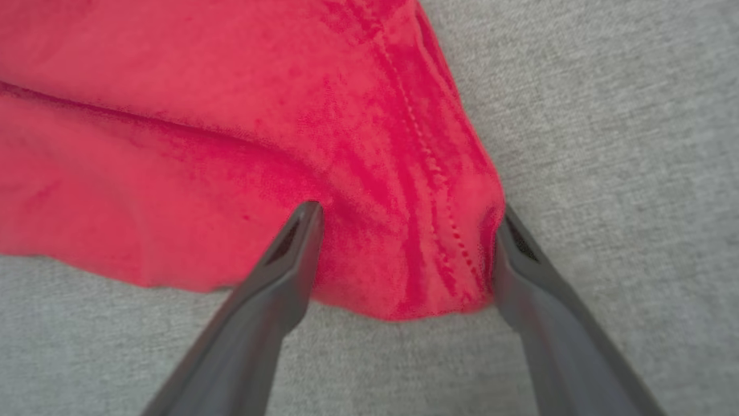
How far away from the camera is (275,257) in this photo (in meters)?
0.090

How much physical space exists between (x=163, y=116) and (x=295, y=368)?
88mm

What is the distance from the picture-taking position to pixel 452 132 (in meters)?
0.098

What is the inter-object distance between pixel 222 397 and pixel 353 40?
0.094m

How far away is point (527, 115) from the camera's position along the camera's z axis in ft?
0.319

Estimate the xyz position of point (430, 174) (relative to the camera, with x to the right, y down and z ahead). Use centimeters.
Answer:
(1.6, -0.8, 10.1)

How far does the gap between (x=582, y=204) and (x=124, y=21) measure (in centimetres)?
16.3

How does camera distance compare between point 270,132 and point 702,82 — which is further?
point 270,132

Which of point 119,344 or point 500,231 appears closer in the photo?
point 500,231

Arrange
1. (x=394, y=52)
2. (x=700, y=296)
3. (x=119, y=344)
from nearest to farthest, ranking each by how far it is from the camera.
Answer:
1. (x=700, y=296)
2. (x=394, y=52)
3. (x=119, y=344)

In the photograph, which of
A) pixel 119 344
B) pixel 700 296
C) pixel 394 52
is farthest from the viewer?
pixel 119 344

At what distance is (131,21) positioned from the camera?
0.141 meters

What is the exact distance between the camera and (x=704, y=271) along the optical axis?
0.079 metres

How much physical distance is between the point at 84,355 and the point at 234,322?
107 mm

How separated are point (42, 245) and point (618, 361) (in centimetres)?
18.3

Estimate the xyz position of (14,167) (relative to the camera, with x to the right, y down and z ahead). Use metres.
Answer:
(-0.142, -0.016, 0.160)

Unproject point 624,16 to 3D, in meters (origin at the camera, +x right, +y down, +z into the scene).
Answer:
(0.064, -0.048, 0.092)

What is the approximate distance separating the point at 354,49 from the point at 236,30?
0.043 m

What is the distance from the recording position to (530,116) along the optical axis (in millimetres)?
97

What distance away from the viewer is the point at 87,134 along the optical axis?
14.4cm

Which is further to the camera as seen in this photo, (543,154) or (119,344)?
(119,344)

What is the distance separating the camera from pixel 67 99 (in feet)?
0.480

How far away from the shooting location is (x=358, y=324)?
107mm
